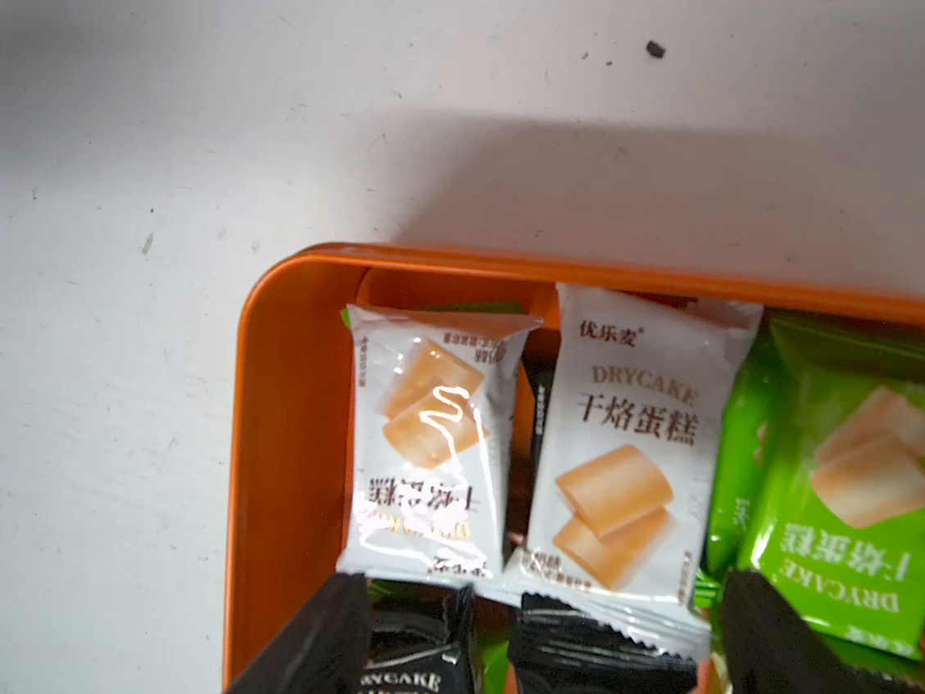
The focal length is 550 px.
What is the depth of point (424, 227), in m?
0.179
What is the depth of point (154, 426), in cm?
20.1
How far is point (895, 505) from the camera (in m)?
0.129
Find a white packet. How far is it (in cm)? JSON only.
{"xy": [436, 363], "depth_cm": 14.0}
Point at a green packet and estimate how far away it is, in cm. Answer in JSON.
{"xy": [880, 411], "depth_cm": 12.8}
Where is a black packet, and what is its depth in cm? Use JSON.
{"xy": [600, 691], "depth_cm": 14.3}
